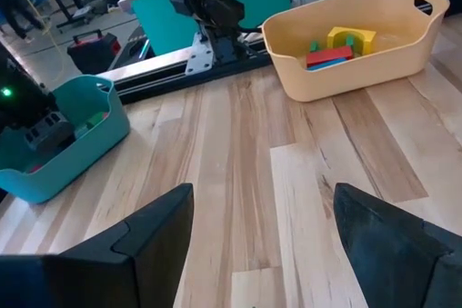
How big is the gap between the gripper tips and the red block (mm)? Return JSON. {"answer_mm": 343}
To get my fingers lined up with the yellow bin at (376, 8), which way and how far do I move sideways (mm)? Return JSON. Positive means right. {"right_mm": 186}
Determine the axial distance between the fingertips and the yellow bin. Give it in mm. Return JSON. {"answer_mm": 369}
